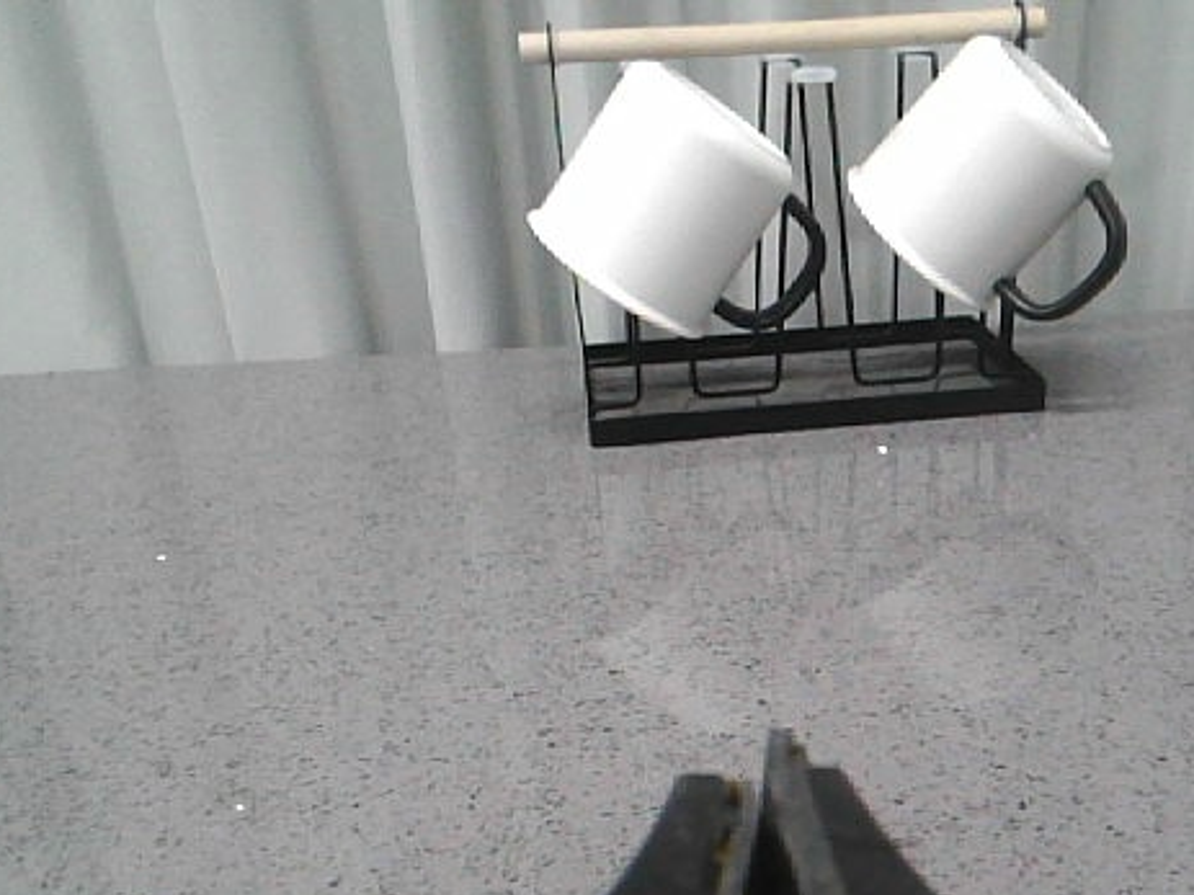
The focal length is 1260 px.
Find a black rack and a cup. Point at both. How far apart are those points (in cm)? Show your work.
Black rack: at (849, 372), depth ≈ 69.0 cm
Cup: at (674, 186), depth ≈ 52.6 cm
Gap in the image plane ≈ 10.0 cm
Depth gap = 69.0 − 52.6 = 16.4 cm
Straight-line distance = √(gap in the image plane² + depth gap²) = √(10.0² + 16.4²) = 19.2 cm
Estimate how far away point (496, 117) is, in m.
0.719
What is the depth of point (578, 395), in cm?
67.1
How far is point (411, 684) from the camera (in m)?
0.414
